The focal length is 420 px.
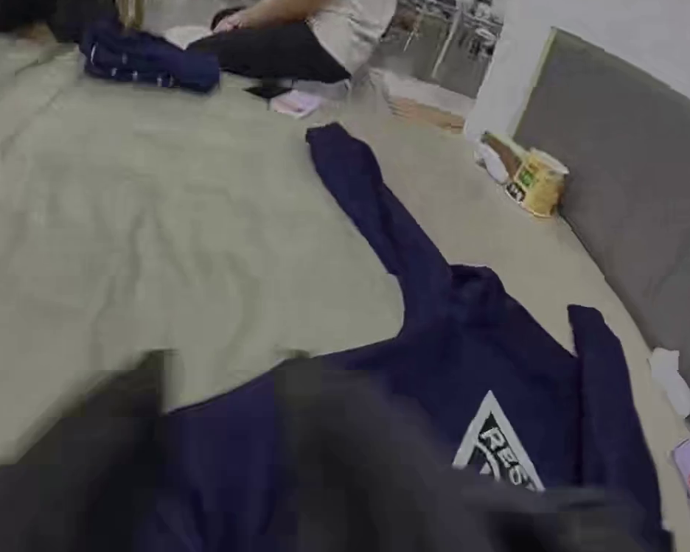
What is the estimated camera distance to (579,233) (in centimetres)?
87.7

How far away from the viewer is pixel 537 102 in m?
1.01

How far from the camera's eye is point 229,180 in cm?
55.7

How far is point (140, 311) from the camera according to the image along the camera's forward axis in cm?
35.4

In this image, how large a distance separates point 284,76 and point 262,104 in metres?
0.27

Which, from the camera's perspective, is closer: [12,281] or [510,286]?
[12,281]

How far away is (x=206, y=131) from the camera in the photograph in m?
0.64

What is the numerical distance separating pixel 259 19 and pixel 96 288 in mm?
951

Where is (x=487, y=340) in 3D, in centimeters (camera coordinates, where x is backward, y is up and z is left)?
(-50.1, -8.2, -17.4)

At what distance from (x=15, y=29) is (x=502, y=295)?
1.38m

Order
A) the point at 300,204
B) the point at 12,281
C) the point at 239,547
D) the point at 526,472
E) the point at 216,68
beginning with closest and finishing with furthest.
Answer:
the point at 239,547, the point at 12,281, the point at 526,472, the point at 300,204, the point at 216,68

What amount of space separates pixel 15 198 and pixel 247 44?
0.76 m

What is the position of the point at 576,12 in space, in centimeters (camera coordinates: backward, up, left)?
(-98.5, 70.2, -74.8)

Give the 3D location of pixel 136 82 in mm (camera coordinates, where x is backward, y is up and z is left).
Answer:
(-690, 379, 404)

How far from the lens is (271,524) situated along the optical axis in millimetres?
269

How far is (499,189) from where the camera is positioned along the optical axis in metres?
0.91

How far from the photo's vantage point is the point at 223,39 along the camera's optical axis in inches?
35.41

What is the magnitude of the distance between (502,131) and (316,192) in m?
1.03

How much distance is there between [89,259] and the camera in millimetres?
366

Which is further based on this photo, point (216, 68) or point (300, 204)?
point (216, 68)

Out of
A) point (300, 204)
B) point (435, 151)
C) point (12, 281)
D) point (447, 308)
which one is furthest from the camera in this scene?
point (435, 151)

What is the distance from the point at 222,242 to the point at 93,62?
526 millimetres

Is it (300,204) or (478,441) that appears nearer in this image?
(478,441)
